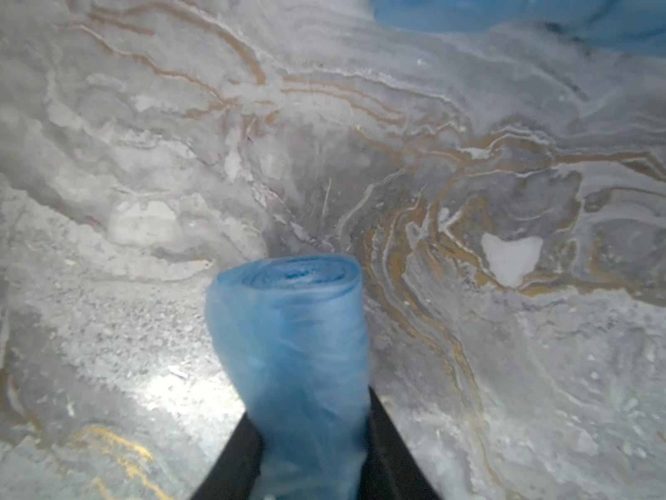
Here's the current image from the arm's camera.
Operator: What's the depth to point (139, 201)? Roughly is fine. Use a full sentence.
Robot: The distance from the camera to point (139, 201) is 93 mm.
Operator: Which is the far one, point (247, 475) or point (211, 157)? Use a full sentence.
Robot: Of point (247, 475) and point (211, 157), the more remote from the camera is point (211, 157).
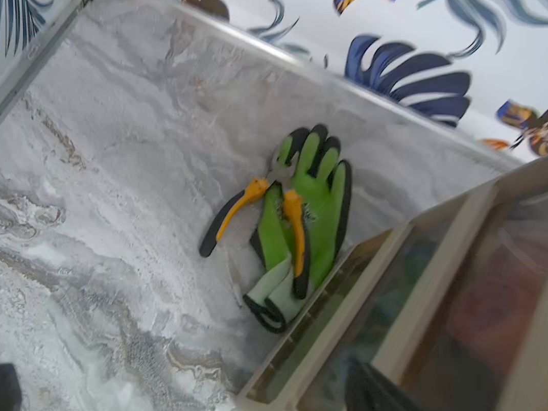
Operator: What's the depth to the green glove at (312, 216)? Roughly is fine. Use a full sentence.
Robot: The distance from the camera to the green glove at (312, 216) is 407 mm.
Operator: Which is the far one, point (409, 81) or point (230, 125)? Use a full sentence.
Robot: Of point (409, 81) and point (230, 125), the more remote from the camera is point (409, 81).
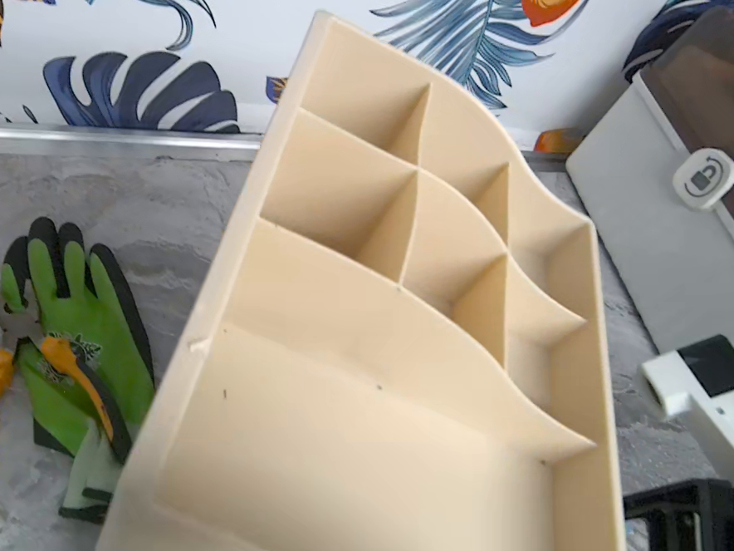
Operator: What's the depth to the green work glove at (85, 345)? Roughly is fine. Use a full sentence.
Robot: The distance from the camera to the green work glove at (85, 345) is 383 mm.
Operator: Which is the far one, point (509, 174) or point (65, 161)? Use a full sentence.
Robot: Of point (509, 174) and point (65, 161), the more remote from the camera is point (65, 161).
